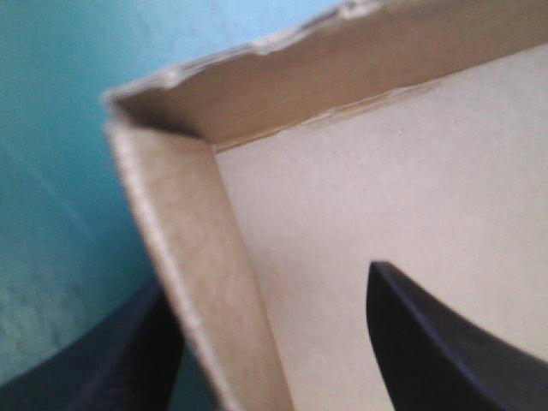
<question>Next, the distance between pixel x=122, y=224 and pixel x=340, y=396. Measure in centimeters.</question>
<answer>11 cm</answer>
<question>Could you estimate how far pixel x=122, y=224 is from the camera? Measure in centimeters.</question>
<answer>16 cm</answer>
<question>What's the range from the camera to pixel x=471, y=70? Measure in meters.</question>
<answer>0.18 m</answer>
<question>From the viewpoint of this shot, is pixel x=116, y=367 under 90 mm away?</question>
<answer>Yes</answer>
